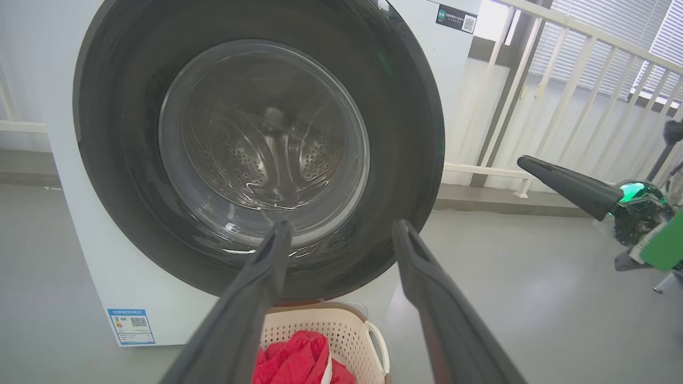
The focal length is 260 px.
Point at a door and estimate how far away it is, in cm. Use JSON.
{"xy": [400, 134], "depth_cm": 35.9}
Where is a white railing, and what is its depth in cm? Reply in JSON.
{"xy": [571, 74], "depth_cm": 139.0}
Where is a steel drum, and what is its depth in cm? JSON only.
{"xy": [251, 160], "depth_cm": 44.0}
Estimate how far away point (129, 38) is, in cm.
27.9
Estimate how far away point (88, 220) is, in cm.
38.5
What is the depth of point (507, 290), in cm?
87.7
